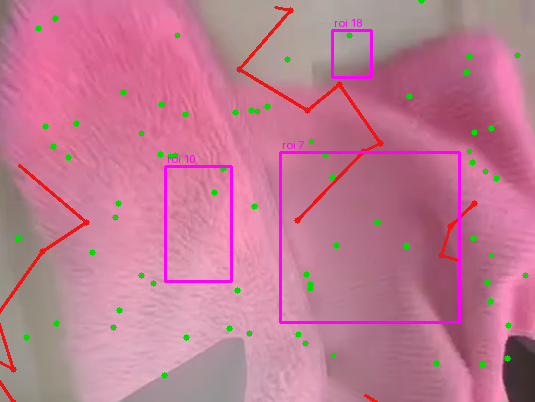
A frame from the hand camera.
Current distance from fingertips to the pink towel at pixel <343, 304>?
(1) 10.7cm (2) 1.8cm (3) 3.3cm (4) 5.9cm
3
